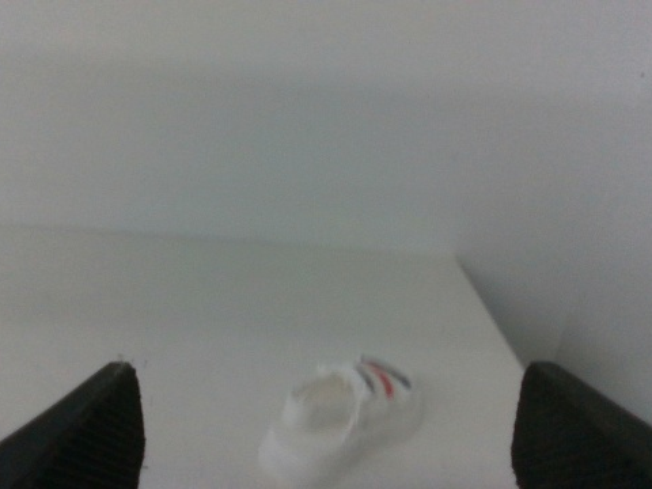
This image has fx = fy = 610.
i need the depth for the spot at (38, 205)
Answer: It's roughly 61.4 cm from the lens.
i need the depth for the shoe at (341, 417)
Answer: It's roughly 39.3 cm from the lens.
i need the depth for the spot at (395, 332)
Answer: It's roughly 51.2 cm from the lens.
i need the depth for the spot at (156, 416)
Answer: It's roughly 37.5 cm from the lens.
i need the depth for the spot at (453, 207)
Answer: It's roughly 66.4 cm from the lens.
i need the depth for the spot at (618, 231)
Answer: It's roughly 66.6 cm from the lens.
